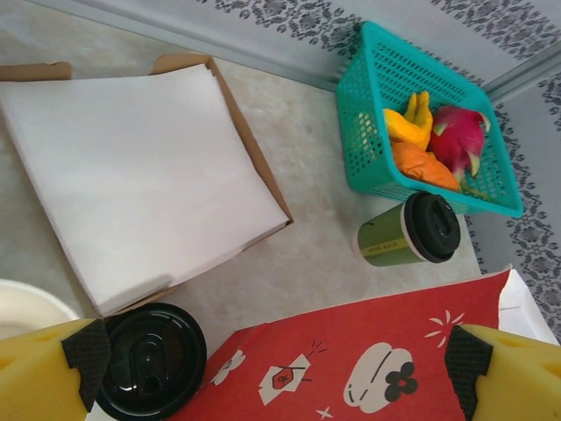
Guess the length of the cup at (417,230). (Unit: cm) Round it.
12 centimeters
How far is the cup at (417,230) from me, looking through this camera? (Unit: cm) Round it.
39 centimeters
Which sits in front relative to the camera, the teal basket at (388,69) or the box at (173,61)?
the box
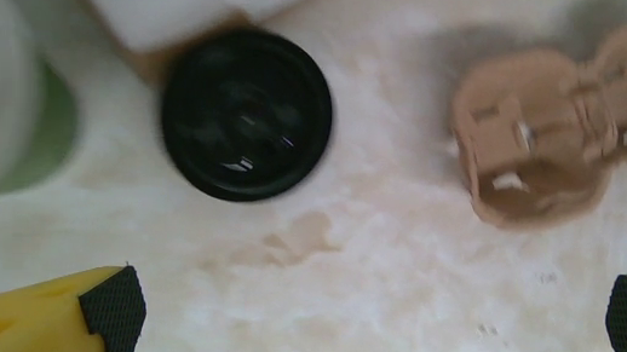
How far is the black lid at (247,99) from me, looking through this camera? (Unit: cm) Round it.
26 centimeters
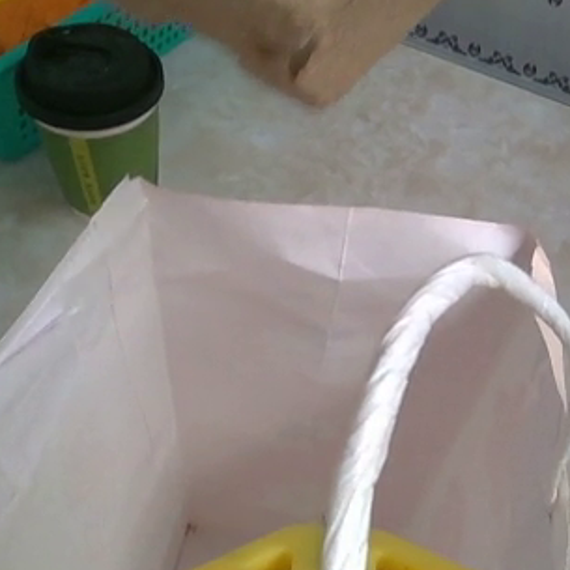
How far is the bag at (157,417) from me, looking through this camera? (Unit: cm) Round it.
27 centimeters
